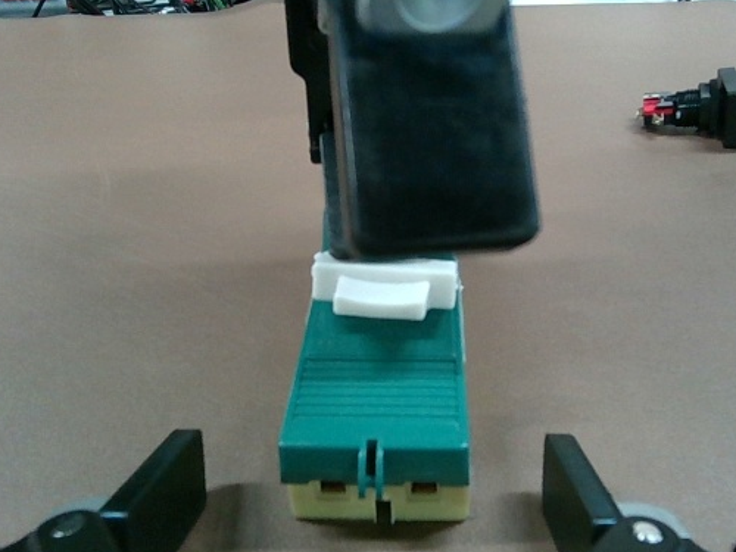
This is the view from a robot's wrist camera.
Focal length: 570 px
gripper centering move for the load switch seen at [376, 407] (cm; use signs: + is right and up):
(+0.3, +2.8)
